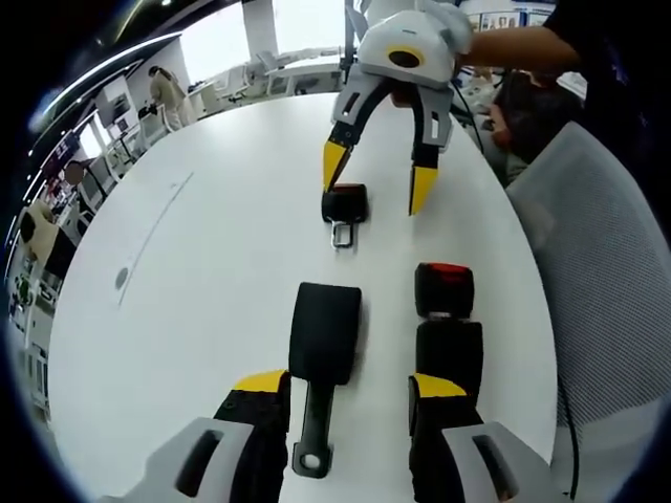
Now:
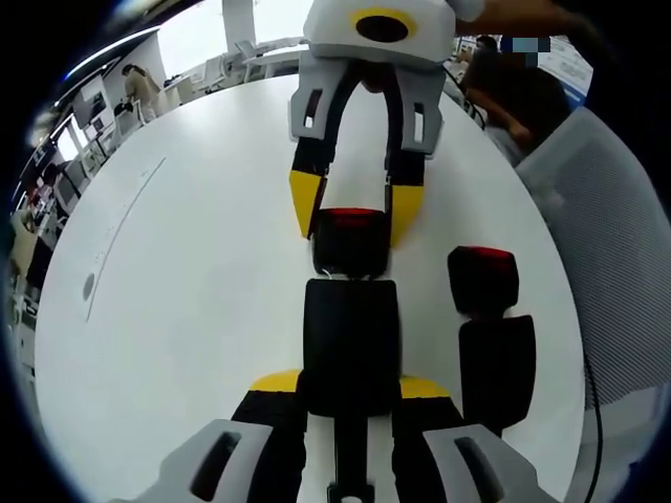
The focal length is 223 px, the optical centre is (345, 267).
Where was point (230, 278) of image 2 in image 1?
[247, 274]
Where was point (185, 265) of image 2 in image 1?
[212, 262]
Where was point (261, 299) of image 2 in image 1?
[269, 291]
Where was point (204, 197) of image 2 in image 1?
[231, 208]
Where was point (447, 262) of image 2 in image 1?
[417, 273]
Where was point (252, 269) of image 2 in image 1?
[264, 269]
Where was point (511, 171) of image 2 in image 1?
[503, 192]
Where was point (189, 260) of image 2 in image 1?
[216, 258]
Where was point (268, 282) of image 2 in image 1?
[275, 279]
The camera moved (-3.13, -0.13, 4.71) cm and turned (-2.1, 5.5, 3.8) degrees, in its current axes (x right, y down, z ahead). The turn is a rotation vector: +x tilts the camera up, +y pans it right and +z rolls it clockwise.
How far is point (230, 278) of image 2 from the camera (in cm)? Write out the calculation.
Same point in image 1: (247, 274)
Lens distortion: too large to triangulate
Depth by eye ≈ 15.5 cm
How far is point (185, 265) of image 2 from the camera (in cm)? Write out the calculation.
Same point in image 1: (212, 262)
Lens distortion: too large to triangulate
Depth by eye ≈ 15.9 cm
